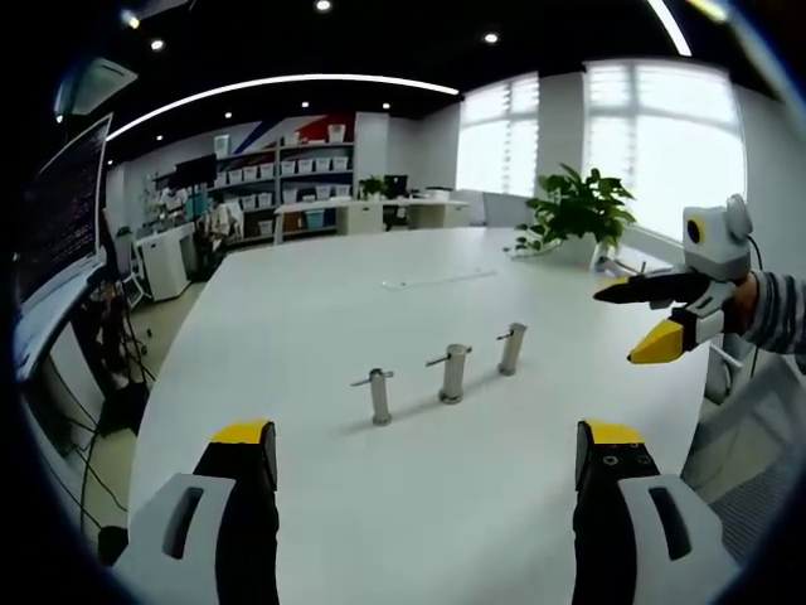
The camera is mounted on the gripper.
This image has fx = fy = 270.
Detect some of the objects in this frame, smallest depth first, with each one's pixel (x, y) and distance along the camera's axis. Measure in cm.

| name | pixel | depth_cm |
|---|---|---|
| white desk | [426, 393] | 28.5 |
| green potted plant | [577, 216] | 73.6 |
| white desk | [353, 217] | 272.6 |
| green potted plant | [373, 187] | 315.0 |
| white window blind | [498, 144] | 320.8 |
| white storage bin | [249, 174] | 374.5 |
| white storage bin | [248, 202] | 393.4 |
| white storage bin | [287, 168] | 401.0 |
| white storage bin | [304, 165] | 411.1 |
| white storage bin | [336, 132] | 418.8 |
| white storage bin | [266, 227] | 424.2 |
| white storage bin | [321, 165] | 429.6 |
| white storage bin | [323, 192] | 447.8 |

